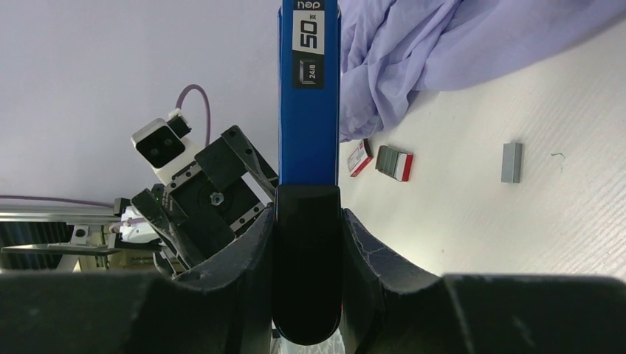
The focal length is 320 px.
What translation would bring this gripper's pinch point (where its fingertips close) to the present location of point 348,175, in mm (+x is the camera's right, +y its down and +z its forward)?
(72, -21, 461)

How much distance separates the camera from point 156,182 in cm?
90.6

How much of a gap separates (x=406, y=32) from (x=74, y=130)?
2.637 feet

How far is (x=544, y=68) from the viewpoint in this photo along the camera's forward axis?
0.889 ft

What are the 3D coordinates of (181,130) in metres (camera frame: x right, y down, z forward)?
(-0.147, -0.054, 0.361)

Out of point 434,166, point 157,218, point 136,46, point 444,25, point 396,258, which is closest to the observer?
point 396,258

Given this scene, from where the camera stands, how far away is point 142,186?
90.7 cm

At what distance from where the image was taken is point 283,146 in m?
0.13

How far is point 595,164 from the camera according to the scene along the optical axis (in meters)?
0.23

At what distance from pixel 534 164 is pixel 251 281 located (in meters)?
0.29

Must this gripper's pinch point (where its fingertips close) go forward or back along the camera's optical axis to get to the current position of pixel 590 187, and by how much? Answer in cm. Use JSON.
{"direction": "forward", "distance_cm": 8.5}

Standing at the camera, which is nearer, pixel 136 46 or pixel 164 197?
pixel 164 197

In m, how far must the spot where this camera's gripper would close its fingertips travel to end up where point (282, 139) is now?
0.04

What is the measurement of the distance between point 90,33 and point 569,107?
32.51 inches

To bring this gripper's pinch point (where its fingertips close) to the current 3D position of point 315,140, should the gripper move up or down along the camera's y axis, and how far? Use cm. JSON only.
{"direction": "up", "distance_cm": 3.2}

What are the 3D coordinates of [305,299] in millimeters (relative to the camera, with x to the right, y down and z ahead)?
(-2, 46, 120)

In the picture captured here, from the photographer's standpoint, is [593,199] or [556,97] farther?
[556,97]

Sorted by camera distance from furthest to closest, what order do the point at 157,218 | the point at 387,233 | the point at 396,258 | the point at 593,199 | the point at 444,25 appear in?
1. the point at 387,233
2. the point at 444,25
3. the point at 157,218
4. the point at 593,199
5. the point at 396,258

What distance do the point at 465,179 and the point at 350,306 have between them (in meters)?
0.28

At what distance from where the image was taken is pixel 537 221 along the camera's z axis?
26.9cm

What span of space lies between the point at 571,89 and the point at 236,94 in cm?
70.5

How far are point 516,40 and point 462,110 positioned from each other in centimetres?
9.5

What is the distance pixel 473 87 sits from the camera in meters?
0.34

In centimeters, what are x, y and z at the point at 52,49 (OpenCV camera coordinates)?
(-54.6, -27.2, 66.6)

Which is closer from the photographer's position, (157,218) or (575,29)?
(575,29)

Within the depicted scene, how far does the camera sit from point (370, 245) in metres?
0.10

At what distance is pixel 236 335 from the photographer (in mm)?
69
